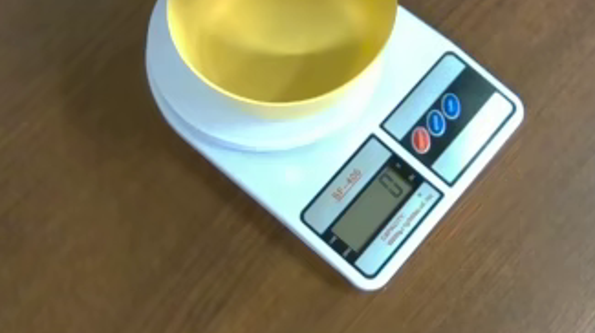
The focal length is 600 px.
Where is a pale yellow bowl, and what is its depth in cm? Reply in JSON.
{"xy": [282, 4], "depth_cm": 35.4}
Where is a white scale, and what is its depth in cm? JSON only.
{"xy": [361, 171], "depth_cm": 34.8}
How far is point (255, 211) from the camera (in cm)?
36.6
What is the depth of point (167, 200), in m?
0.371
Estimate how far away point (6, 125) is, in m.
0.390
